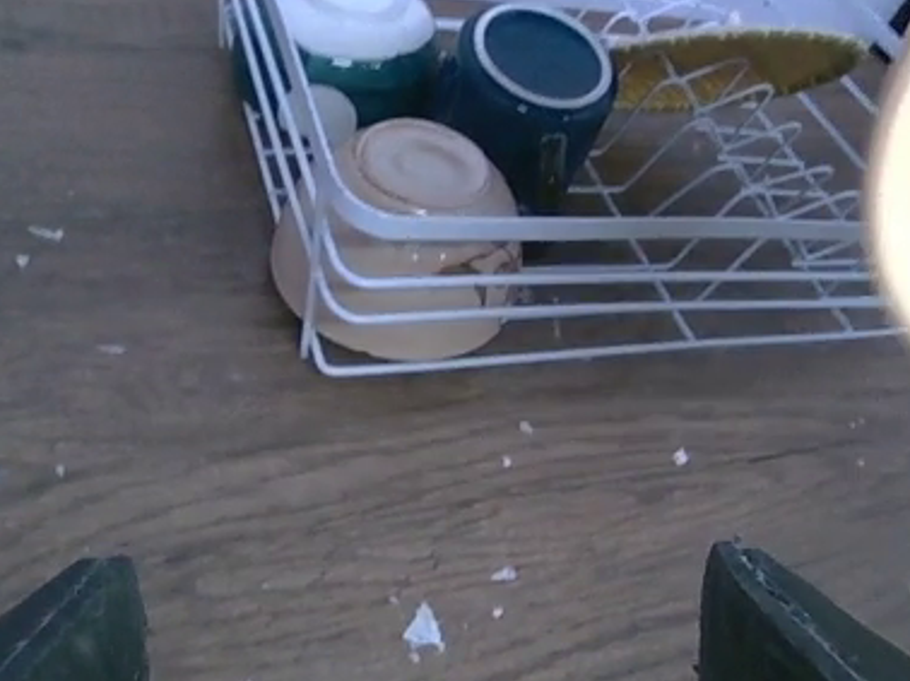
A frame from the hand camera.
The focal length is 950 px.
If the blue cup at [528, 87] is the target, is a rightward correction in the camera view the wrong move?
no

With pixel x growing to the right, is the blue cup's x-coordinate smaller or larger than the gripper's in the camera image?
larger

